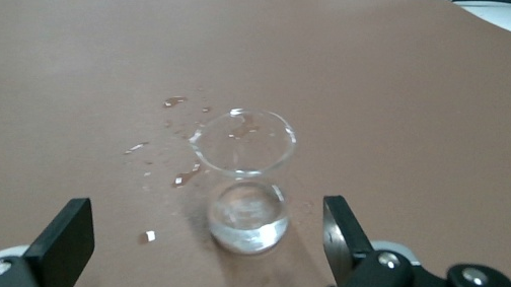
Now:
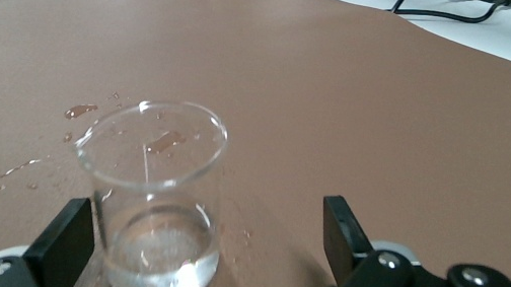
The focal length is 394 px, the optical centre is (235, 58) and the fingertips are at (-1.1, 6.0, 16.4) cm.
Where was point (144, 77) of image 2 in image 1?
[222, 71]
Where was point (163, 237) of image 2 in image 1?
[248, 204]
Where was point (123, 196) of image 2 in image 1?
[219, 173]
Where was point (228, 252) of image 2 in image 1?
[294, 216]
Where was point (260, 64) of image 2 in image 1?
[320, 57]
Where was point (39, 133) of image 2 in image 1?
[145, 120]
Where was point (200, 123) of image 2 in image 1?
[275, 126]
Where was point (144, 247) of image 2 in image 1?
[235, 210]
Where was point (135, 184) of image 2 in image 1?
[230, 171]
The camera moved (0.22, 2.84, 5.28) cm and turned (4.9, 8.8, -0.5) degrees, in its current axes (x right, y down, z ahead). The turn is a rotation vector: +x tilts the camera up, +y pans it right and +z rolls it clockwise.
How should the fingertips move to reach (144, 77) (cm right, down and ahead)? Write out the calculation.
Match in image 1: (222, 71)
Lens distortion: small
Without the rotation = (222, 71) rotated by (-4.9, -8.8, 0.5) degrees = (160, 105)
Parallax in y = 105 − 77 = 28 px
Pixels from centre = 105 − 58 = 47 px
Depth = (focal length × move down − pixels from centre × move ahead) / parallax = (394 × 2.84 − 47 × 5.28) / 28 = (1118.96 − 248.16) / 28 = 870.8 / 28 = 31.1 cm
Right of the camera = (x − centre x) × depth / focal length = (144 − 235) × 31.1 / 394 = -7.2 cm
Down from the camera = (y − centre y) × depth / focal length = (77 − 58) × 31.1 / 394 = 1.5 cm
From the fingertips = (right, down, depth) − fingertips = (-7.2, 1.5, 31.1) − (-1.1, 6.0, 16.4) = (-6.1, -4.5, 14.7) cm
Between the fingers? no
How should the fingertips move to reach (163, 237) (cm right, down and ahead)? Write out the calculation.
Match in image 1: (248, 204)
Lens distortion: small
Without the rotation = (248, 204) rotated by (-4.9, -8.8, 0.5) degrees = (185, 245)
Parallax in x = 185 − 163 = 22 px
Pixels from centre = 185 − 235 = -50 px
Depth = (focal length × move right − pixels from centre × move ahead) / parallax = (394 × 0.22 − (-50) × 5.28) / 22 = (86.68 − (-264)) / 22 = 350.68 / 22 = 15.9 cm
Right of the camera = (x − centre x) × depth / focal length = (163 − 235) × 15.9 / 394 = -2.9 cm
Down from the camera = (y − centre y) × depth / focal length = (237 − 58) × 15.9 / 394 = 7.2 cm
From the fingertips = (right, down, depth) − fingertips = (-2.9, 7.2, 15.9) − (-1.1, 6.0, 16.4) = (-1.8, 1.2, -0.5) cm
Between the fingers? maybe
